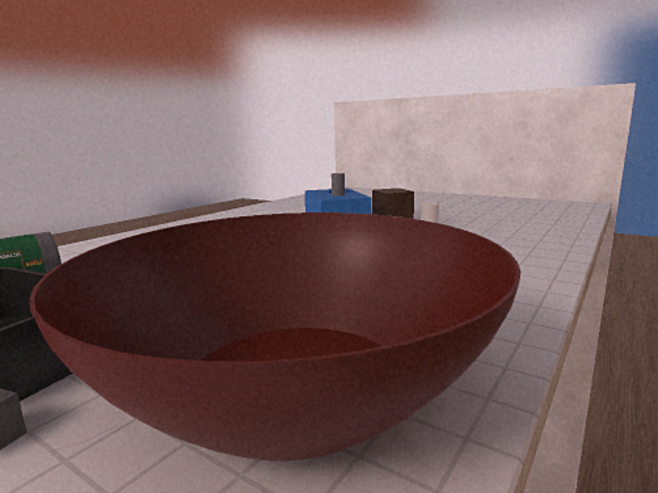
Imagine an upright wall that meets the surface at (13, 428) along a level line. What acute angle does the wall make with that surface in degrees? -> 0
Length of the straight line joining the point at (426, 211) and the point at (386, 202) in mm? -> 73
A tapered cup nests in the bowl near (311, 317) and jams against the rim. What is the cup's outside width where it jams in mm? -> 249
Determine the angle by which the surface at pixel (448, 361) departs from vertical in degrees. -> 21
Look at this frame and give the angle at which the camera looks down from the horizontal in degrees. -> 15
